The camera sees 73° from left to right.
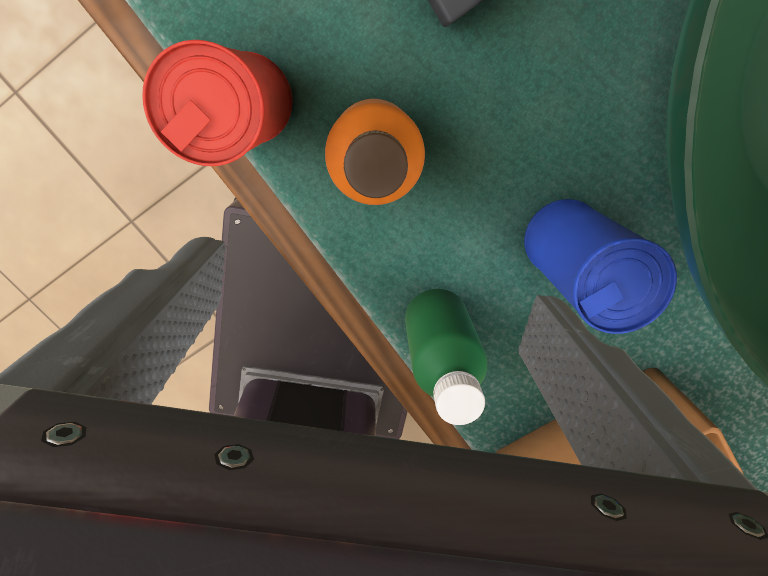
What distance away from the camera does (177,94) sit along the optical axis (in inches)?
10.57

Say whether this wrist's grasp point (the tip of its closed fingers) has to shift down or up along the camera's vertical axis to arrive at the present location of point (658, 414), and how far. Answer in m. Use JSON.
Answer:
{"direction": "down", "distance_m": 0.025}

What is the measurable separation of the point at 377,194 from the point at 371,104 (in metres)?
0.060

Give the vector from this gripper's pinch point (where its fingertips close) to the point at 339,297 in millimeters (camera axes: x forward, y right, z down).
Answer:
(296, -40, 5)

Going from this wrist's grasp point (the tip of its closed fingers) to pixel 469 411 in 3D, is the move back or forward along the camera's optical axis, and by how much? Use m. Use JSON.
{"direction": "forward", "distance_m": 0.132}

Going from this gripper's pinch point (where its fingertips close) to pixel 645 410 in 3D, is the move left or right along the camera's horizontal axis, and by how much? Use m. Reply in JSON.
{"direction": "right", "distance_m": 0.062}

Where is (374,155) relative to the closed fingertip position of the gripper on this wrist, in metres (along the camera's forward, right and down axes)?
(0.083, -0.003, -0.073)

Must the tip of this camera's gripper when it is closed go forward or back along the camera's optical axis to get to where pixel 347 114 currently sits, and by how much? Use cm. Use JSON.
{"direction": "forward", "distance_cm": 11.2}

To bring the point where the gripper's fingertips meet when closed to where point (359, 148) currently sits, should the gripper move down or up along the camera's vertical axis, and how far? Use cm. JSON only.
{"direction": "up", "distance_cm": 7.6}

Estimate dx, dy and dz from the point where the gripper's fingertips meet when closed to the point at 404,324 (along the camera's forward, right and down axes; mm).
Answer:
(253, 19, 27)

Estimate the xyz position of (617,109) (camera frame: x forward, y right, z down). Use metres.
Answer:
(0.379, 0.170, -0.130)

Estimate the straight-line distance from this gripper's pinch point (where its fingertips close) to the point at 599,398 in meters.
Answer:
0.082

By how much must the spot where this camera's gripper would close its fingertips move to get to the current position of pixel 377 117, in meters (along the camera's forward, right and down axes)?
(0.106, -0.002, -0.100)

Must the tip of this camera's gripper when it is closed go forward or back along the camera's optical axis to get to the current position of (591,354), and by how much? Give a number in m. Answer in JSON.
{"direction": "back", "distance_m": 0.040}

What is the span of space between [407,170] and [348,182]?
0.104ft

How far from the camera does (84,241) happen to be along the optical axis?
1.141 m

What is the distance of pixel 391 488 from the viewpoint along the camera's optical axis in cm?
6.6

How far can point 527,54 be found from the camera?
0.363 metres

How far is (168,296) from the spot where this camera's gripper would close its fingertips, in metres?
0.077

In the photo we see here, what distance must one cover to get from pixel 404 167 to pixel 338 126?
5.5 centimetres
